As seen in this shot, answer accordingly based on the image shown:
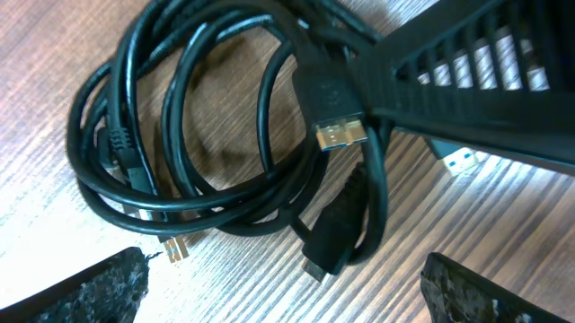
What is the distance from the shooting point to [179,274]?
166 mm

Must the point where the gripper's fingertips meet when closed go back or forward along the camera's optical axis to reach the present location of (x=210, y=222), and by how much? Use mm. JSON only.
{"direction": "forward", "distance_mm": 27}

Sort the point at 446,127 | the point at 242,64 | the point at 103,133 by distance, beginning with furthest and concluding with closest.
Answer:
the point at 242,64
the point at 103,133
the point at 446,127

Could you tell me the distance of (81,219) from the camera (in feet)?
0.527

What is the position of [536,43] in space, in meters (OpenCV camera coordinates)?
(0.067, -0.032, 0.077)

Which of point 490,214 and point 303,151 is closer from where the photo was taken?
point 303,151

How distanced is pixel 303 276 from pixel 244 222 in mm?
65

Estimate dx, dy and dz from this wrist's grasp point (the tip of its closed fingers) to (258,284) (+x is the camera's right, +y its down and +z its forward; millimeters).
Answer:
(-16, 38, 75)

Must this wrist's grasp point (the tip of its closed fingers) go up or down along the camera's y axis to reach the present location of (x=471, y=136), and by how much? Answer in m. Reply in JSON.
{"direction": "up", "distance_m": 0.040}

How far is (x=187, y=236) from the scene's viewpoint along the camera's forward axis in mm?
166

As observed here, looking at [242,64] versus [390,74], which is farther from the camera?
[242,64]

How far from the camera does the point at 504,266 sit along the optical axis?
18.3cm

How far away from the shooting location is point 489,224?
0.593ft

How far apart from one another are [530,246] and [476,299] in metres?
0.159

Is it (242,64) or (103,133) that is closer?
(103,133)

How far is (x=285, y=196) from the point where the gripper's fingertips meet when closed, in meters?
0.040

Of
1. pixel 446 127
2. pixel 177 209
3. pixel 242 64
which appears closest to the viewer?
pixel 446 127

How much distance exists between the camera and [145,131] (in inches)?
6.39

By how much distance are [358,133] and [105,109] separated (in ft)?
0.438

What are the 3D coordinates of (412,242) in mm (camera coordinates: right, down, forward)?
(76, 49, 177)

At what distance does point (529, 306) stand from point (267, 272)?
130 mm

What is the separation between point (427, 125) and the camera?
7.7 centimetres

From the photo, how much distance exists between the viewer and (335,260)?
0.320 feet

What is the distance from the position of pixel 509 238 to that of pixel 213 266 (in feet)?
0.605

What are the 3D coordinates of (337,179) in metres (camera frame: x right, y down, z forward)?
(0.029, 0.010, 0.172)

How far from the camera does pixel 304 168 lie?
131 mm
